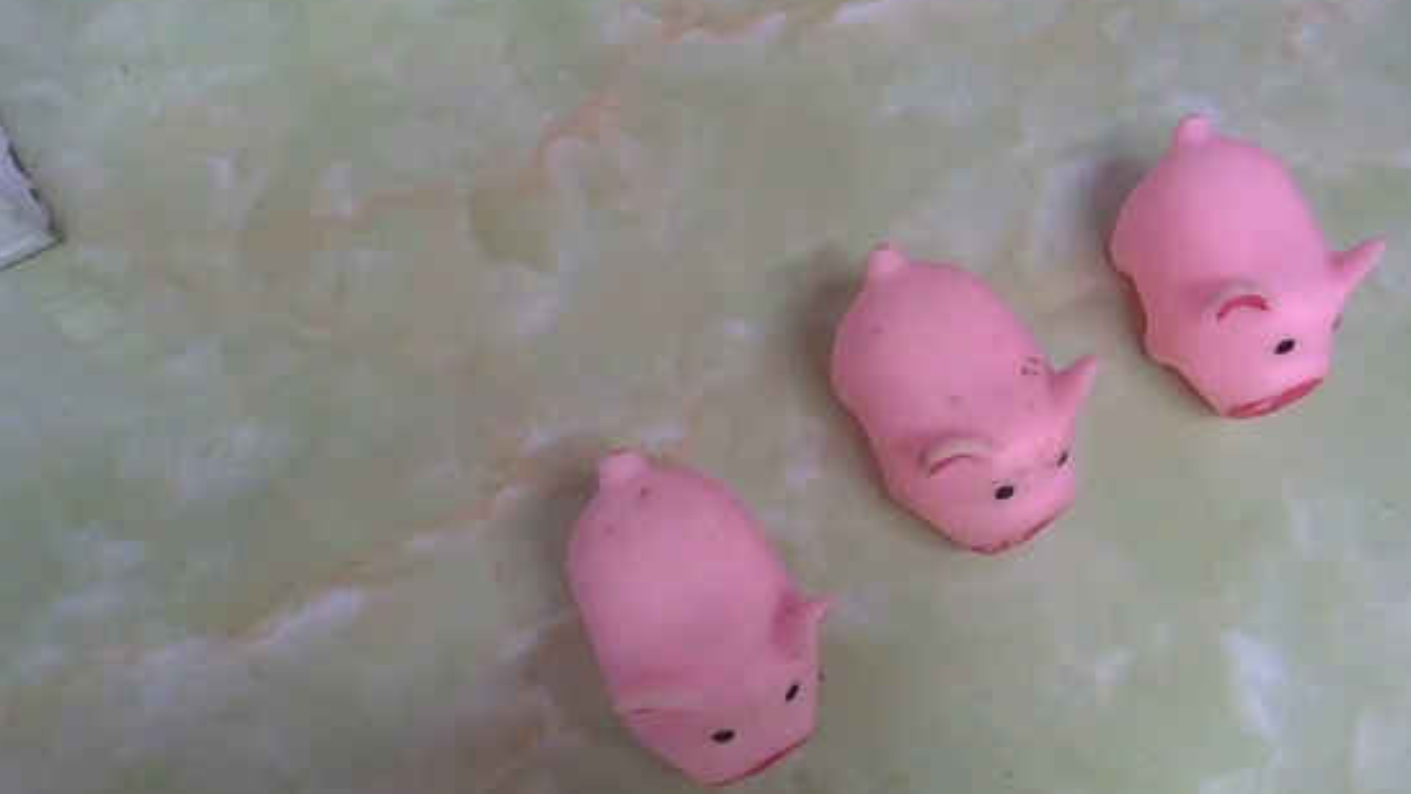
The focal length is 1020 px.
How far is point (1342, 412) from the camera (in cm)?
18.5
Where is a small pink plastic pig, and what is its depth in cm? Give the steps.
Pixel: (1221, 246)
Edges: (1126, 205), (1329, 340)
Apparent span = sqrt((1329 - 1126)^2 + (340 - 205)^2) = 244 px
Physical span ≈ 4.0 cm
Depth = focal length * physical span / apparent span = 1020 * 4.0 / 244 = 16.7 cm
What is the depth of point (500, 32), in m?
0.191
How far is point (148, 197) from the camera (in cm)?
17.5
